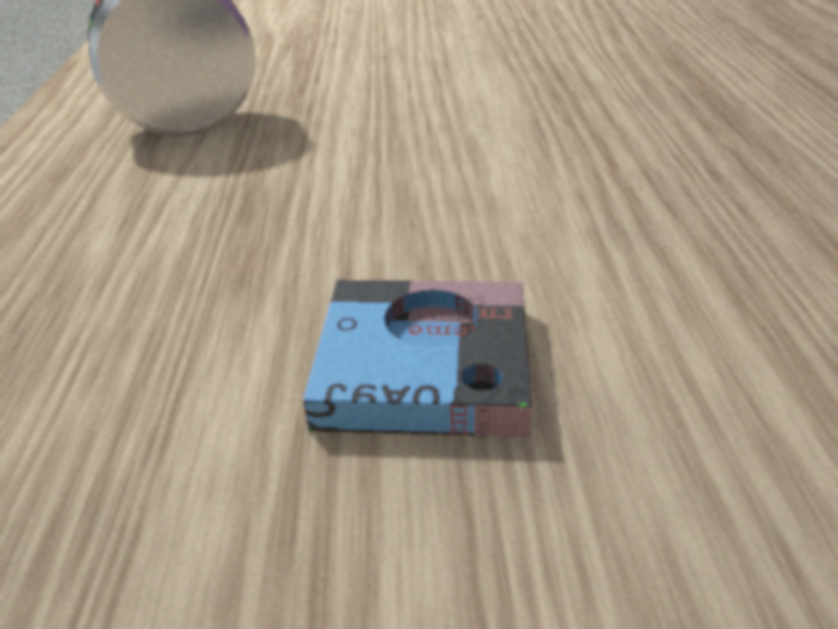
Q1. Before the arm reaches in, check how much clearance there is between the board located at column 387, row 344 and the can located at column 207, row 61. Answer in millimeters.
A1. 189

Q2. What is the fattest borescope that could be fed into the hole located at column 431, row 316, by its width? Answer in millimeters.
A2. 33

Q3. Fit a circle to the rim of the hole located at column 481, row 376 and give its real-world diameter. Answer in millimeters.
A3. 13

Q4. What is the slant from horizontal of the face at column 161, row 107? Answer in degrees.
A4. 90

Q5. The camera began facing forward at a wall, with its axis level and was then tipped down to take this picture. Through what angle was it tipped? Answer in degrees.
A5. 37

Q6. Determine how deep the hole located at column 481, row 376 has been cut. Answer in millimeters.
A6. 8

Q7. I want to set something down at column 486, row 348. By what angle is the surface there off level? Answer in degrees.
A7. 0

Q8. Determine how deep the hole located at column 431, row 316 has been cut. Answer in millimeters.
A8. 8

